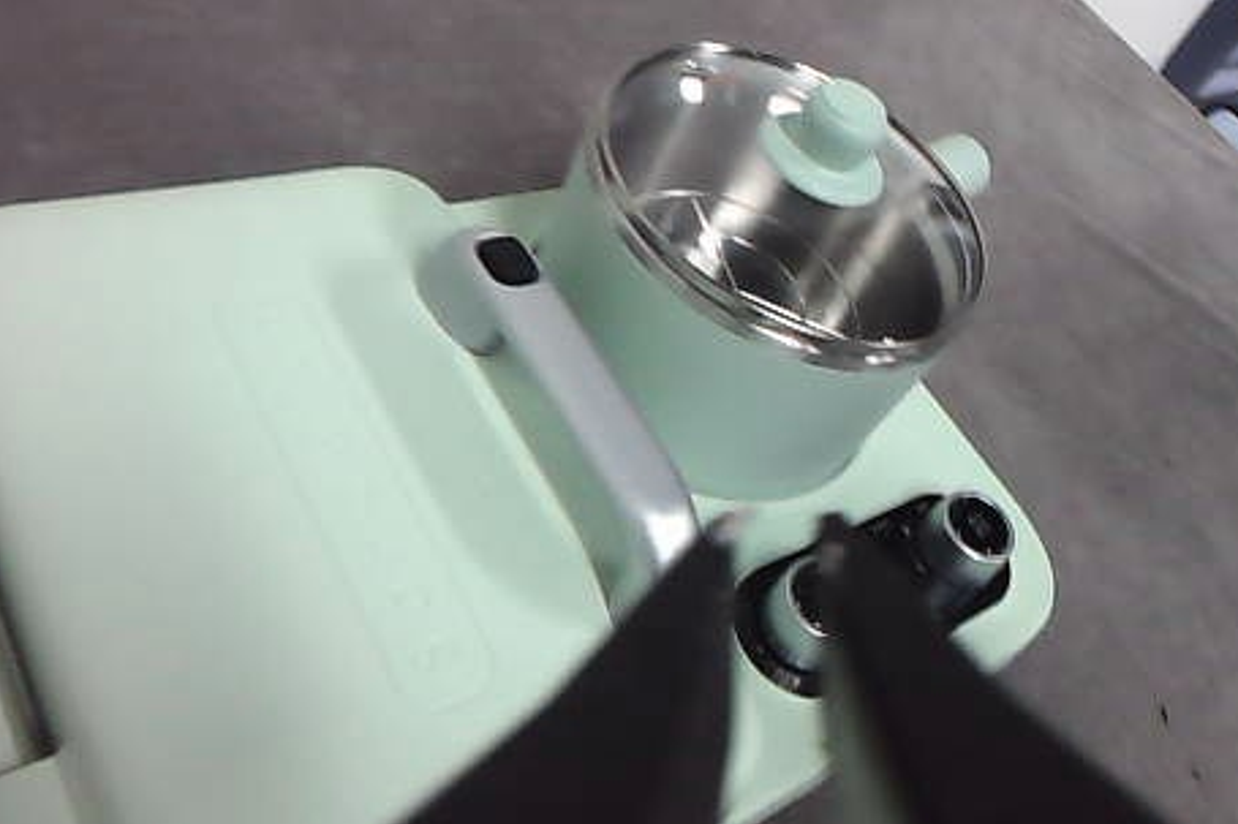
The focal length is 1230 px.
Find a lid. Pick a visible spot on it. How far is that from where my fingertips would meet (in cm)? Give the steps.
Where the fingertips would meet: at (786, 556), depth ≈ 12.3 cm
Lid: at (730, 202), depth ≈ 48.6 cm
Forward = object depth - fingertip depth = 48.6 - 12.3 = 36.3 cm
Right of the fingertips ≈ -1.9 cm
Down from the fingertips ≈ -5.2 cm
Straight-line distance = √(forward² + right² + down²) = √(36.3² + (-1.9)² + (-5.2)²) = 36.7 cm
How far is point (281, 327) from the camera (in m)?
0.382
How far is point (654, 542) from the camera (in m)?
0.344
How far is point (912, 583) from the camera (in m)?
0.458
